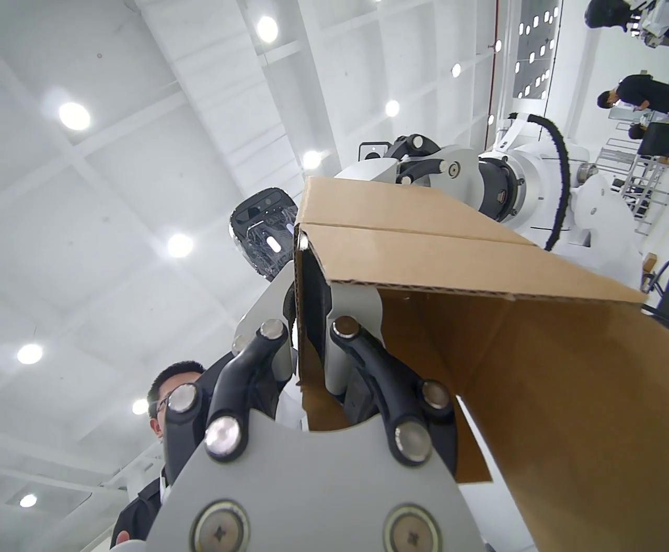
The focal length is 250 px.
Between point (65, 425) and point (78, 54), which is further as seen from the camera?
point (65, 425)

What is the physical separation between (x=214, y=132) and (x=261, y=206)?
418.3 centimetres

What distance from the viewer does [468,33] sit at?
5148 mm

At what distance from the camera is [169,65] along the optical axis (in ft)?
10.785

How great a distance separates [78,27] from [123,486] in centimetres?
981.6

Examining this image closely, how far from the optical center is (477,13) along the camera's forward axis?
16.525 feet

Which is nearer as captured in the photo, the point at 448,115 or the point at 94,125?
the point at 94,125

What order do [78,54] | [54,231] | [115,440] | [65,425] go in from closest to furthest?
[78,54], [54,231], [65,425], [115,440]

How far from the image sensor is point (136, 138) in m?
3.635

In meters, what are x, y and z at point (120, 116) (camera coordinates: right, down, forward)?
(-2.847, -2.222, 3.405)

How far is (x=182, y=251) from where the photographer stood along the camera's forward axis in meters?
4.641

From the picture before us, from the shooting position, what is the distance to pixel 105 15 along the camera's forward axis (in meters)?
2.799

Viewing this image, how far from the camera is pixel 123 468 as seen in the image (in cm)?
648.3

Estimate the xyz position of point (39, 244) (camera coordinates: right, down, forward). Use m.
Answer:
(-4.435, -0.444, 3.749)

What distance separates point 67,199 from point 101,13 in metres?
2.602

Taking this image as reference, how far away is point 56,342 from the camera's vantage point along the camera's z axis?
176.37 inches

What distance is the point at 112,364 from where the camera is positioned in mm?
5172

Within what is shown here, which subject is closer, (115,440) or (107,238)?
(107,238)

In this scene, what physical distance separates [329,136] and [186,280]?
3.898 m

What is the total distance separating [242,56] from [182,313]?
15.638 feet

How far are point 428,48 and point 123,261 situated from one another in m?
7.360

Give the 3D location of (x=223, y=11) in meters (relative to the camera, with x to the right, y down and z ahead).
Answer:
(-1.301, -3.539, 3.133)

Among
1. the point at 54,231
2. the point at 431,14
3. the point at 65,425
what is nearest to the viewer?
the point at 54,231
